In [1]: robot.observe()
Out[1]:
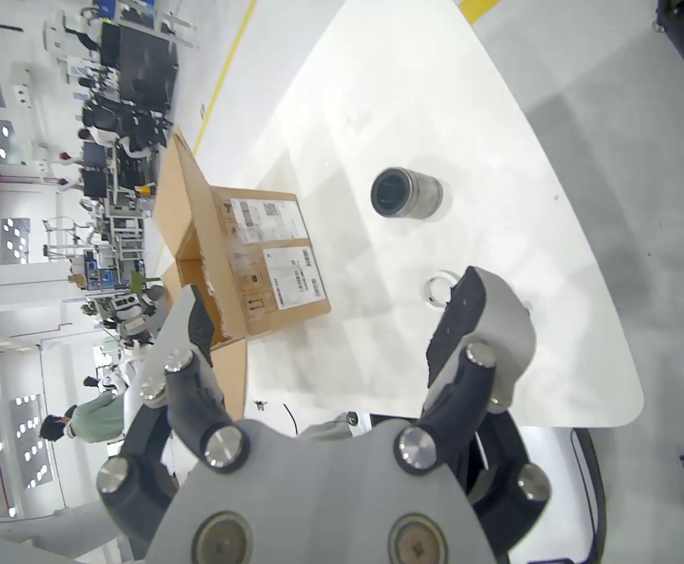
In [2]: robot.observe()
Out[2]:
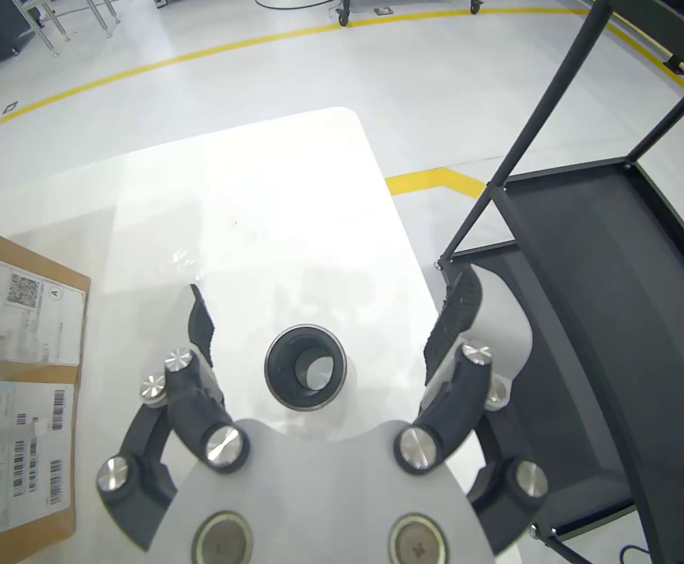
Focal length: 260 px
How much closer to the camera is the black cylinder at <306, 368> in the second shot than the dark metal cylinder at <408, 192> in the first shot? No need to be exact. 4 cm
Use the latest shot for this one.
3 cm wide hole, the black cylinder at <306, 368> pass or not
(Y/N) N
